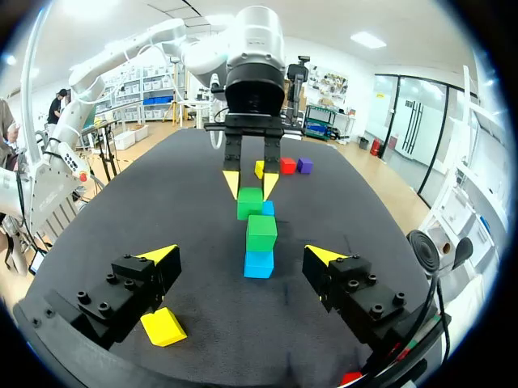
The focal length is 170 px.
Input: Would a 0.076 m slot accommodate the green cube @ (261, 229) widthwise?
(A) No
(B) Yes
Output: (B)
